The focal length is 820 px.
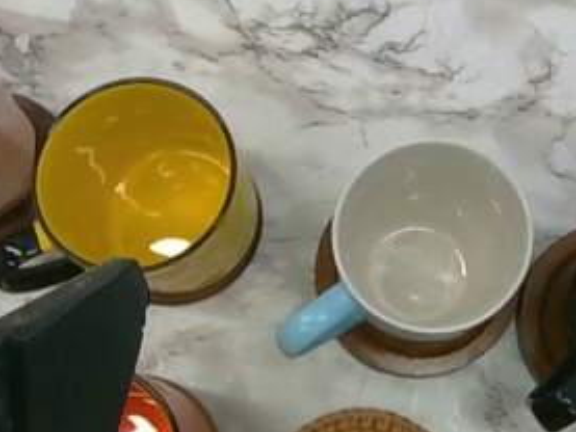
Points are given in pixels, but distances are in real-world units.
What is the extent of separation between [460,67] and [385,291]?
0.466 ft

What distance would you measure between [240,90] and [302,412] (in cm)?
18.1

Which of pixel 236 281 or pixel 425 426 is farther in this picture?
pixel 236 281

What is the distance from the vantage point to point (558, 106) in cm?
45.8

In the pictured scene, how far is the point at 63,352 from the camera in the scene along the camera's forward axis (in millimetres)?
121

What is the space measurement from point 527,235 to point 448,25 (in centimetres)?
19.1

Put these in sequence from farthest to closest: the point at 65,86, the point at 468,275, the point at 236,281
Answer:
1. the point at 65,86
2. the point at 236,281
3. the point at 468,275

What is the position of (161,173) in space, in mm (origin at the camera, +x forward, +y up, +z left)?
(450, 23, 65)

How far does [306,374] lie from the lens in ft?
1.419

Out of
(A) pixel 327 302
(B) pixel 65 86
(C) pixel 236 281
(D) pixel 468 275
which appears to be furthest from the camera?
(B) pixel 65 86

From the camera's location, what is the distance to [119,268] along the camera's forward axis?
0.473ft

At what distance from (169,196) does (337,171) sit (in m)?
0.091

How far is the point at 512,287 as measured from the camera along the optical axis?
0.323 metres

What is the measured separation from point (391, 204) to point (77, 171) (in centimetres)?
14.8

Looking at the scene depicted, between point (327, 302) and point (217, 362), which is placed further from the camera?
point (217, 362)

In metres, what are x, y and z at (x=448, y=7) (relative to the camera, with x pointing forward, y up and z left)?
(0.479, 0.126, -0.096)

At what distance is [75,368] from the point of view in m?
0.126

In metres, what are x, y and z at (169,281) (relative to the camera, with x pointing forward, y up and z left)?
(0.391, -0.029, 0.053)

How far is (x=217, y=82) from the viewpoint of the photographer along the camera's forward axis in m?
0.477

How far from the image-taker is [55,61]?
48.8 centimetres

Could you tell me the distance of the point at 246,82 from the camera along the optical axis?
476mm

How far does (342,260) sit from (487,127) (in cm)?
16.6
